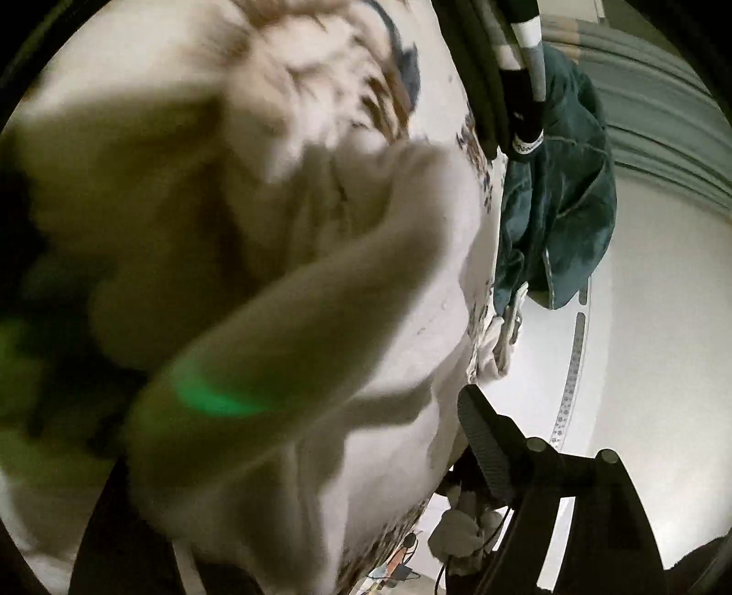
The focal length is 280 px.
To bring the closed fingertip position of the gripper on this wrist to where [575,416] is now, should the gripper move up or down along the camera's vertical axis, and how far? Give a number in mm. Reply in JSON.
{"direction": "down", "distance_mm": 312}

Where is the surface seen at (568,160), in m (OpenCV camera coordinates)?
(0.485, -0.355, 0.472)

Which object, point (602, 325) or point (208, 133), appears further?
point (602, 325)

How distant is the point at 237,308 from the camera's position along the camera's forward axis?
0.241 feet

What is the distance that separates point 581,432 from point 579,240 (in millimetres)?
597

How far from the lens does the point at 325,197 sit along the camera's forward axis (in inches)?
3.82

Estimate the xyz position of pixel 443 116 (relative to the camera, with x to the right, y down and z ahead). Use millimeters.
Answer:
(63, -159, 185)

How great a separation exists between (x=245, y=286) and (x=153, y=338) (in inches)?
1.21

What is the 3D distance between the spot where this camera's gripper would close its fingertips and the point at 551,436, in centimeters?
87.3

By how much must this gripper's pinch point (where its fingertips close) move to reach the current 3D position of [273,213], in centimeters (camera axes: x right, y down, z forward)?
(-2.8, -6.4, -5.2)

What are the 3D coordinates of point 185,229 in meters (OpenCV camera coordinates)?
(-0.043, -0.019, 0.054)

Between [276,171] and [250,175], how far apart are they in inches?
0.39

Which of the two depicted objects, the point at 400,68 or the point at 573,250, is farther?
the point at 573,250

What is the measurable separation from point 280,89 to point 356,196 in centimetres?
5.3

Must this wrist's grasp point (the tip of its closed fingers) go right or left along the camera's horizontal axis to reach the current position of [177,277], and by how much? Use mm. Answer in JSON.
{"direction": "left", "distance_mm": 46}

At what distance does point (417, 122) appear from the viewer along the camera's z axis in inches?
5.90

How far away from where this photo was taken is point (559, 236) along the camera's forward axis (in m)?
0.586

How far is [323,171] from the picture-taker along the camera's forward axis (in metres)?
0.092

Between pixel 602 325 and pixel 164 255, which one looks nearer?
pixel 164 255

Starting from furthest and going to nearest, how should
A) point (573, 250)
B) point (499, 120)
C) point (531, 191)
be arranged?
point (573, 250)
point (531, 191)
point (499, 120)

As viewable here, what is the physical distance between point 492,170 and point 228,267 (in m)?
0.417

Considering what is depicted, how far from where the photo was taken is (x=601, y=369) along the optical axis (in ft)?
2.252

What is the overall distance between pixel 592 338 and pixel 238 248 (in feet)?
3.482

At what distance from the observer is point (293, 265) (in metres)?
0.091

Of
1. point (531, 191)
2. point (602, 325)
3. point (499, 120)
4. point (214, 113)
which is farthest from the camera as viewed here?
point (602, 325)

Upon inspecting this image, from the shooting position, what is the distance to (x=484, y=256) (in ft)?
1.334

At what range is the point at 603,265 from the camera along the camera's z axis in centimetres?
81.6
